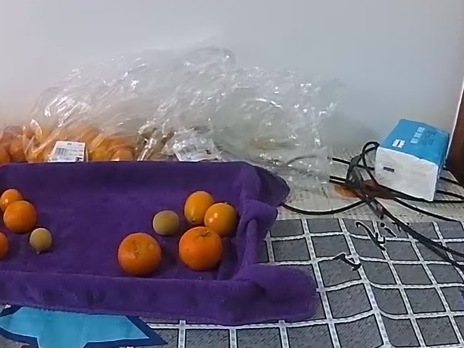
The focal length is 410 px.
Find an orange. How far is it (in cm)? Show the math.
Position in the image: (200, 244)
Endpoints: (179, 248), (222, 248)
Apparent span = 222 - 179 = 43 px
Actual span ≈ 4.0 cm
Depth = focal length * actual span / apparent span = 410 * 4.0 / 43 = 38.1 cm
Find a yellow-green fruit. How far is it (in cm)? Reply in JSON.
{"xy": [41, 238], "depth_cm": 39.5}
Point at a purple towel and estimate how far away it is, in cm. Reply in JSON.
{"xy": [89, 205], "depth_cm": 47.0}
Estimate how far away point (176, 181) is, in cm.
49.3
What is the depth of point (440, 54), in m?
0.554
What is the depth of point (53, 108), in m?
0.547
